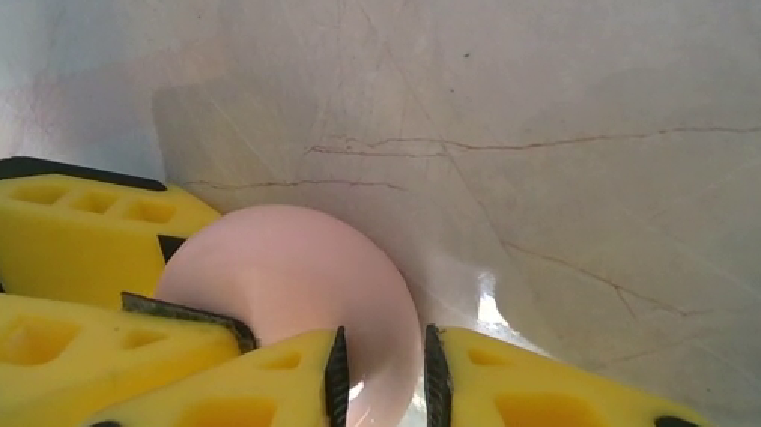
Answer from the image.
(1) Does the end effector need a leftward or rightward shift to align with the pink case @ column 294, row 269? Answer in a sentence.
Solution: Relative to the gripper, the pink case @ column 294, row 269 is on the left.
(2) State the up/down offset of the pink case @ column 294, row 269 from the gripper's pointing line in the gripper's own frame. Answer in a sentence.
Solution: In the wrist view, the vertical jog that puts the tool tip in line with the pink case @ column 294, row 269 is 1.0 centimeters up.
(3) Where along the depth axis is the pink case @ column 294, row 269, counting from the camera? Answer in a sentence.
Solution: Looking through the camera, the pink case @ column 294, row 269 is about 9.6 centimeters away.
